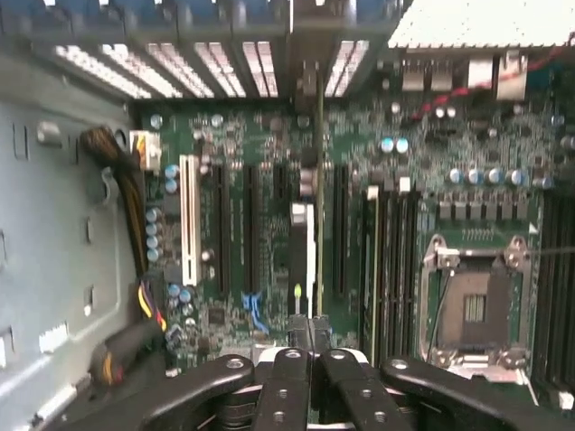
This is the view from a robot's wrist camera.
[request] Report the point-to-point distance between the CPU socket at pixel column 473, row 307 and the green motherboard at pixel column 243, row 134.
A: 7.9 inches B: 17.1 inches
[reply] A
[request] What's farther from the viewpoint: the CPU socket at pixel column 473, row 307 or point column 82, row 78?
A: the CPU socket at pixel column 473, row 307 B: point column 82, row 78
[reply] A
[request] Tell me how far into the scene the green motherboard at pixel column 243, row 134 sits, measured from the camera.
A: 4.9 inches B: 9.6 inches
[reply] B
[request] Estimate the camera's range to point column 182, row 42.
A: 19.5 inches B: 5.6 inches C: 10.5 inches
[reply] B
[request] Can you estimate how far point column 282, row 130 is from point column 213, row 319?
A: 8.5 inches B: 5.6 inches
[reply] B
[request] Tell me how far into the scene point column 570, row 325 sits, measured from the camera.
A: 6.9 inches B: 9.7 inches
[reply] B
[request] If I drew a straight line from point column 182, row 42 to point column 116, row 97, how long would it be?
A: 2.1 inches B: 3.9 inches
[reply] B
